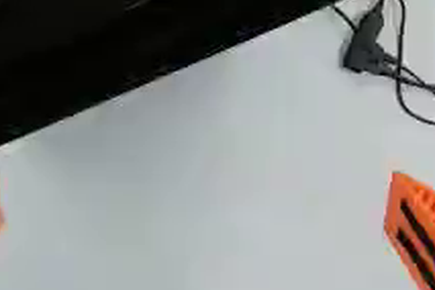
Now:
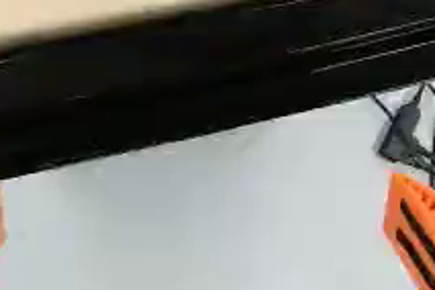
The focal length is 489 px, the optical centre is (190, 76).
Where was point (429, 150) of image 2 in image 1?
[394, 55]
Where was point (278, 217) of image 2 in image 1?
[244, 137]
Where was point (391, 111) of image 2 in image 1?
[352, 20]
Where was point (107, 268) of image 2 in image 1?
[78, 204]
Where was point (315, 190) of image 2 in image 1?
[280, 108]
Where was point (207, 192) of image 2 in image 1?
[170, 121]
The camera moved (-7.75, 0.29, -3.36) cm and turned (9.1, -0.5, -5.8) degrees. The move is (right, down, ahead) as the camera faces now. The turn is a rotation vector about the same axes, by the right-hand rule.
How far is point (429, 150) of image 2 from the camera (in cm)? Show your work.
In image 1: (394, 55)
Lens distortion: small
Corrected for the turn = (394, 55) rotated by (-9.1, 0.5, 5.8) degrees = (398, 154)
Parallax in x = 398 - 429 = -31 px
Pixels from centre = 398 - 190 = 208 px
Depth = (focal length * move right - pixels from centre * move ahead) / parallax = (489 * (-7.75) - 208 * (-3.36)) / (-31) = (-3789.75 - (-698.88)) / (-31) = -3090.87 / (-31) = 99.7 cm
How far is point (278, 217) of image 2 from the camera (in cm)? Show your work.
In image 1: (244, 137)
Lens distortion: small
Corrected for the turn = (244, 137) rotated by (-9.1, 0.5, 5.8) degrees = (240, 224)
Parallax in x = 240 - 278 = -38 px
Pixels from centre = 240 - 190 = 50 px
Depth = (focal length * move right - pixels from centre * move ahead) / parallax = (489 * (-7.75) - 50 * (-3.36)) / (-38) = (-3789.75 - (-168)) / (-38) = -3621.75 / (-38) = 95.3 cm
